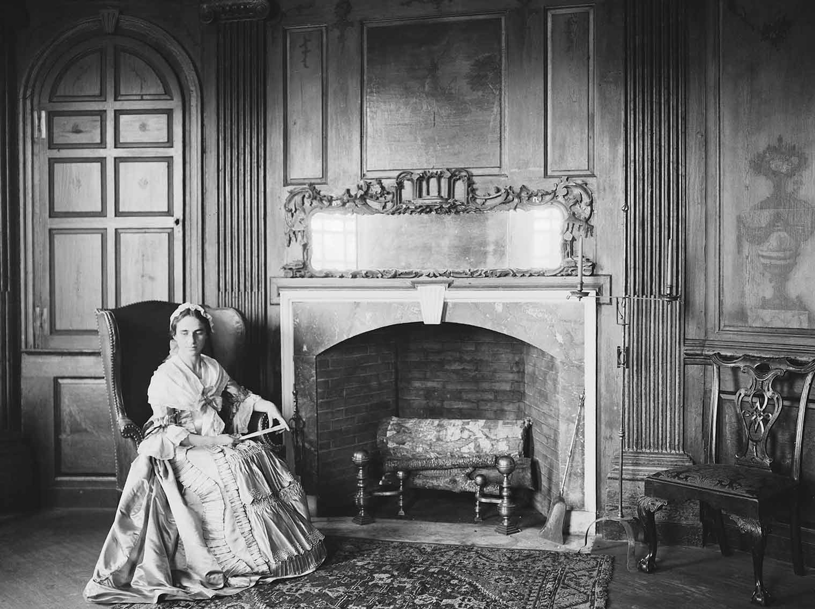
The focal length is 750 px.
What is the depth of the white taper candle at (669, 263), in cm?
397.3
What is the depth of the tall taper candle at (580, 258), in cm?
390.4
